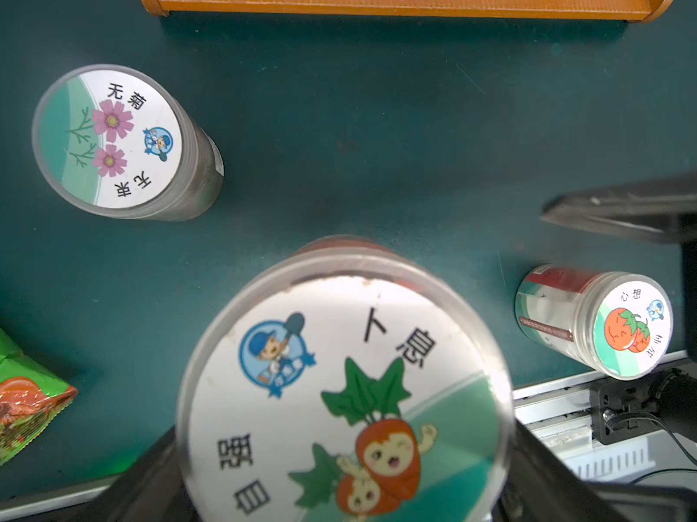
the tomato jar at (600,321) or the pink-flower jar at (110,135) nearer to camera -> pink-flower jar
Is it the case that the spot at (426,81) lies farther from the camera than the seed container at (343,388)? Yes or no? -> yes
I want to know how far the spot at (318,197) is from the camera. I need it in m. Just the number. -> 0.276
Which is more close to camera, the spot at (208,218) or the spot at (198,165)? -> spot at (198,165)
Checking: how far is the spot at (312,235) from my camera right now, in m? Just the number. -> 0.278
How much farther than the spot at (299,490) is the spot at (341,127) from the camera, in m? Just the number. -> 0.209
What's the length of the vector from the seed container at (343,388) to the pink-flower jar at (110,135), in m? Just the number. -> 0.197
